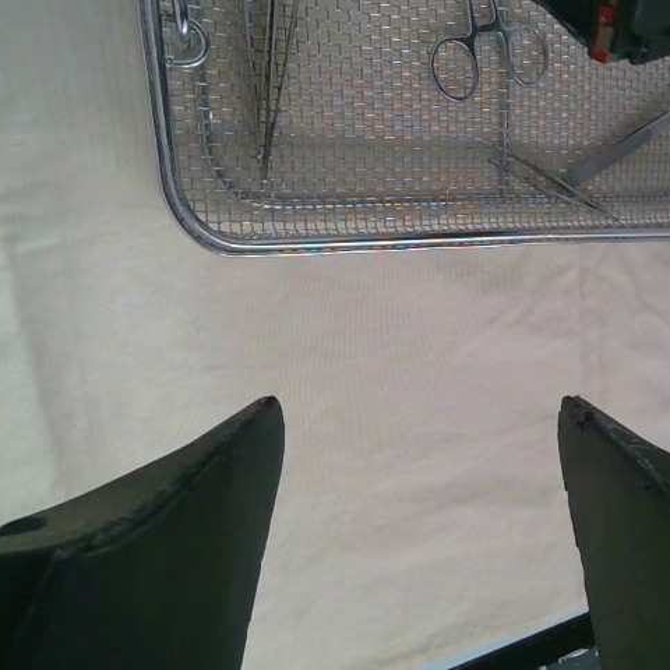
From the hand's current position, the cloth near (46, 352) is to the left.
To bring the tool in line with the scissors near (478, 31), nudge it right.
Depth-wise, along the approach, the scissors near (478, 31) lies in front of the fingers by 9.3 inches.
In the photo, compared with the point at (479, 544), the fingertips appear higher.
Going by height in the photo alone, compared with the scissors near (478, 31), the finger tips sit lower.
